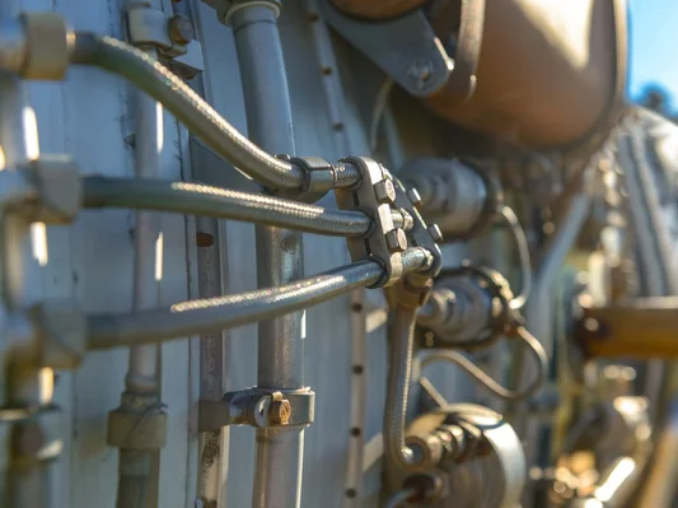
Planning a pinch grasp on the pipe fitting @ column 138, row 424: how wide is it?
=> About 4.6cm.
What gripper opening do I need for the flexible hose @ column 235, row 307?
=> About 2.2cm.
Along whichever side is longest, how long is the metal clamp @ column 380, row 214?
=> About 11.0cm.
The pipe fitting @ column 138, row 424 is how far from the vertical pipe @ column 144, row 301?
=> About 9.7cm.
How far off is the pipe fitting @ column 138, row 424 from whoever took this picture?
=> About 102.5cm.
